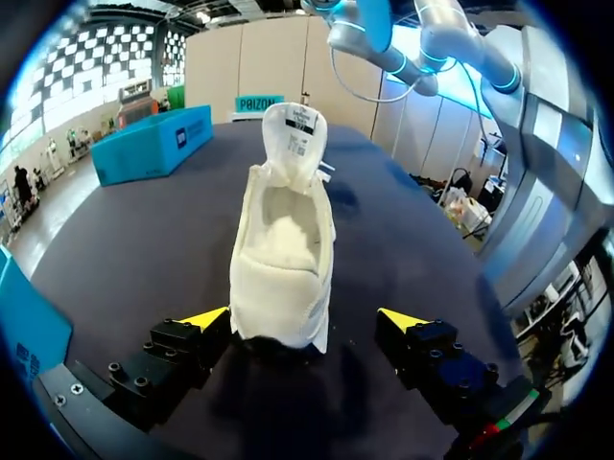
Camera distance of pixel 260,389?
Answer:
About 13.3 centimeters
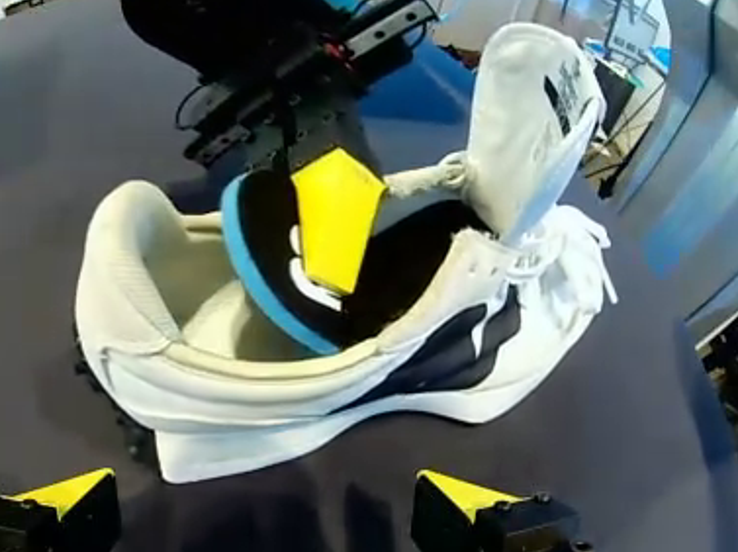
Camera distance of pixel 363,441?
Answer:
About 18.9 centimeters
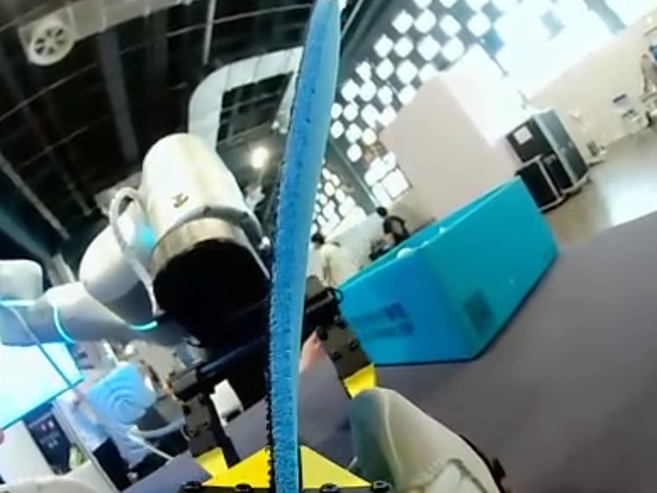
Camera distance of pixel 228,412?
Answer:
About 147.1 centimeters
